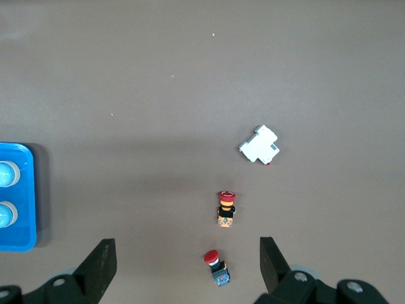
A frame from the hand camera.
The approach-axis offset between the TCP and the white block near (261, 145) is 373 mm.
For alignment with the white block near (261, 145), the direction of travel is right.
